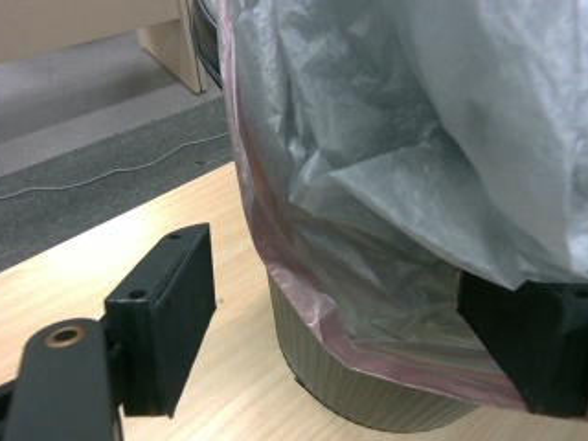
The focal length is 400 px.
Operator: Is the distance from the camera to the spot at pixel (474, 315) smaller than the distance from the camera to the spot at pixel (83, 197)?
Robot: yes
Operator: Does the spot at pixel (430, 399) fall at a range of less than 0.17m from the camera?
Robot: no
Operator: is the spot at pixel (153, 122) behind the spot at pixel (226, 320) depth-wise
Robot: yes
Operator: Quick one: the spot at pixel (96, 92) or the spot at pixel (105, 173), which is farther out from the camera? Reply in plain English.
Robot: The spot at pixel (96, 92) lies farther out.
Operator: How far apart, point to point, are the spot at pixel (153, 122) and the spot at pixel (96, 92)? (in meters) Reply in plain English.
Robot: Estimated: 0.36m.
